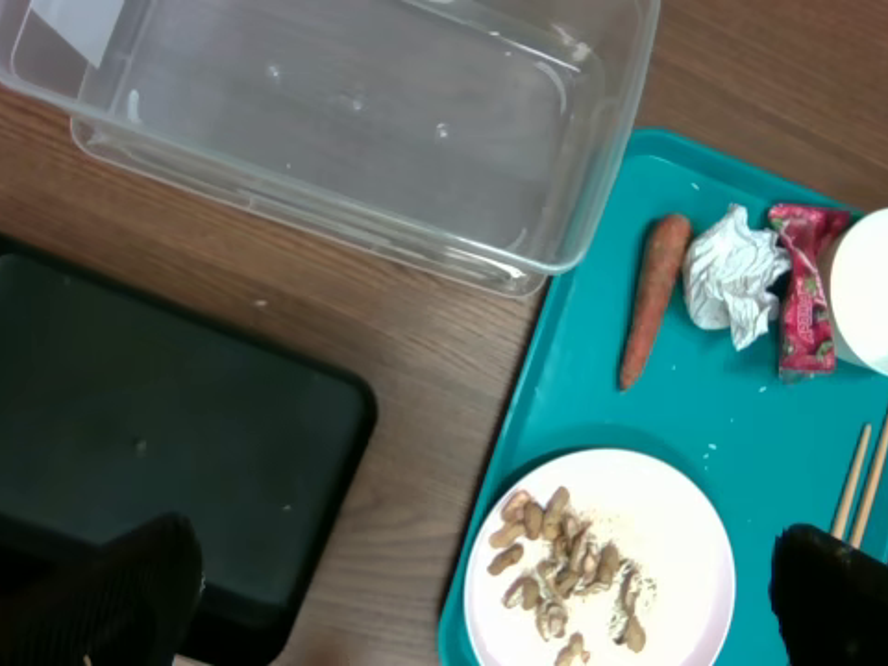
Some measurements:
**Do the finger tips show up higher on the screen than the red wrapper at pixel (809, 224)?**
No.

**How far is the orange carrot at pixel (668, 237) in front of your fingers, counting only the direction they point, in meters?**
0.327 m.

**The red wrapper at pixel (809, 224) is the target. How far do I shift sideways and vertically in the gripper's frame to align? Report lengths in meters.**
Right: 0.229 m and down: 0.045 m.

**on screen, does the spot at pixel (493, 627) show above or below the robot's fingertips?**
Below.

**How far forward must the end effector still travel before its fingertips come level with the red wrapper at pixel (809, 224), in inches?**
13.7 in.

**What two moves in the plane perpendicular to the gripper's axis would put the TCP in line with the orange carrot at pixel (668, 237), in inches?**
Right: 4.9 in and down: 1.9 in.

